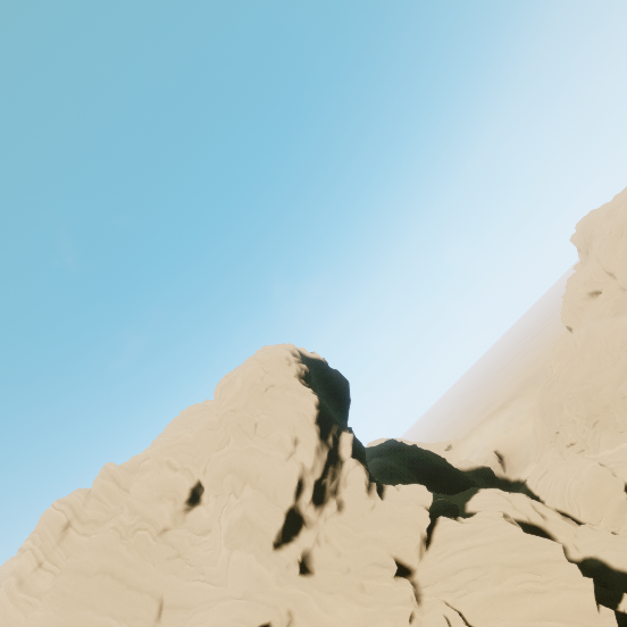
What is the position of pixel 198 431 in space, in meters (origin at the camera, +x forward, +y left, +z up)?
(33.73, 10.84, -11.24)

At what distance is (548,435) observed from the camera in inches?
2596

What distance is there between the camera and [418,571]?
22.6 metres

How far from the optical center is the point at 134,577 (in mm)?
26681

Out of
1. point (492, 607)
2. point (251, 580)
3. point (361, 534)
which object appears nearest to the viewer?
point (492, 607)

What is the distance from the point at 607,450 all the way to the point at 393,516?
176ft

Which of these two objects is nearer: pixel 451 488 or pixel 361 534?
pixel 361 534

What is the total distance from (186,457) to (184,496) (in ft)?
11.1

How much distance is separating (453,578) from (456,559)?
1.13 metres

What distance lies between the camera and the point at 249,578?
22837mm

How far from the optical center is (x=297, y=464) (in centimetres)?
2648

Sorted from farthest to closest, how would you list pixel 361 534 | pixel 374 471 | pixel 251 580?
pixel 374 471 → pixel 361 534 → pixel 251 580

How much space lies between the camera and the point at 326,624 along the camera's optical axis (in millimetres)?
20828

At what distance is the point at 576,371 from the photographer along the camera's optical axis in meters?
65.4

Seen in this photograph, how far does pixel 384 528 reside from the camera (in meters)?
24.5

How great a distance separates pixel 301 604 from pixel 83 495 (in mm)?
25162

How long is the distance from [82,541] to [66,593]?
17.1 ft

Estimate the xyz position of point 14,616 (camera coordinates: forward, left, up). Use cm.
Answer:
(2762, 2348, -2389)

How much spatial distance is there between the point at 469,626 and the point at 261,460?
15.8 meters

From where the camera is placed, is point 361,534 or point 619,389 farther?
point 619,389

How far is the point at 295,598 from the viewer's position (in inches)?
851

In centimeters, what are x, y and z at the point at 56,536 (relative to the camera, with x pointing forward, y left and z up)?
(3182, 2304, -2016)

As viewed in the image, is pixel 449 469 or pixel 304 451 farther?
pixel 449 469
